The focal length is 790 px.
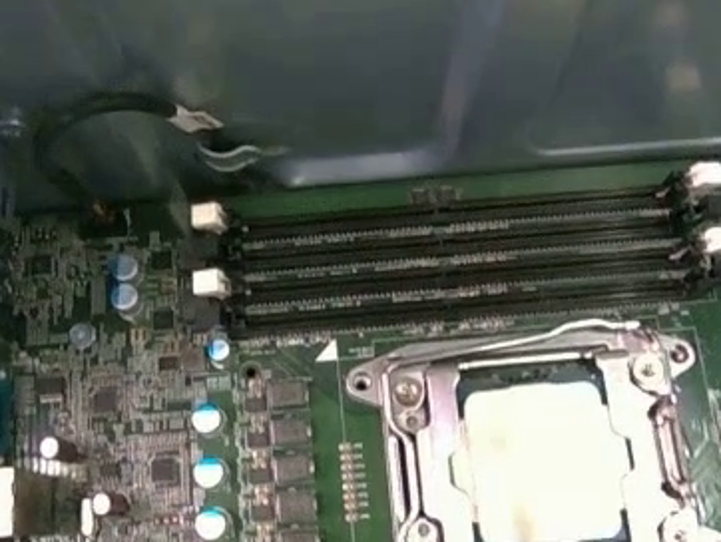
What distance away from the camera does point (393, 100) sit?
0.694 feet

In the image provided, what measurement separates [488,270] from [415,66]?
6.9 centimetres

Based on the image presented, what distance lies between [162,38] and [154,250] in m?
0.08

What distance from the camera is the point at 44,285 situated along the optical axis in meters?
0.24

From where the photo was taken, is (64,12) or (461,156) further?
(461,156)

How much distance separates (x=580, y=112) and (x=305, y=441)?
12.0cm

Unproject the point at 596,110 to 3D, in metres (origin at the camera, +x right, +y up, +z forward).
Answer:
(0.066, 0.045, 0.224)

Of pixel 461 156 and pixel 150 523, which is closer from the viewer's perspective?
pixel 150 523

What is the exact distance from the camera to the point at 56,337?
232 millimetres

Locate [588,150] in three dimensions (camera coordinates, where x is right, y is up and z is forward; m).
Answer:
(0.070, 0.037, 0.247)

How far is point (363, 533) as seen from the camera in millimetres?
216

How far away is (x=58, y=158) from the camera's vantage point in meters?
0.21

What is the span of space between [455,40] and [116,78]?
0.08 meters

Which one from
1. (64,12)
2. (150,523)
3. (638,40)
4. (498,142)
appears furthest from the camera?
(498,142)

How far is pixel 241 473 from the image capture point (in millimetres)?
221

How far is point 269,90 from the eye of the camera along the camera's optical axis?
20.2 centimetres

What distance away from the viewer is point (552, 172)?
0.825 ft
